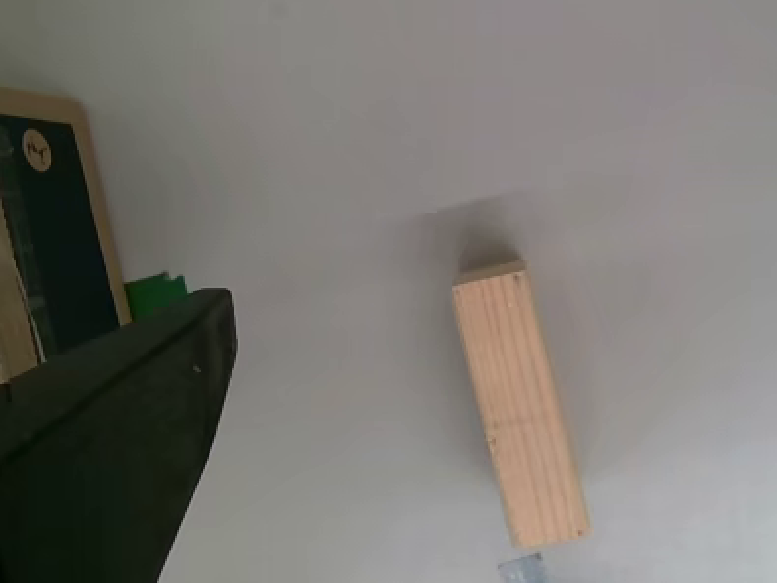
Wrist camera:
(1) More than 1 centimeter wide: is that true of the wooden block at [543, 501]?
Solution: Yes
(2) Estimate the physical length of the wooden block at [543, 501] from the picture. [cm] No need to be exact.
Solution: 13 centimeters
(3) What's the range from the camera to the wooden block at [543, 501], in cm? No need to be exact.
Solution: 35 centimeters
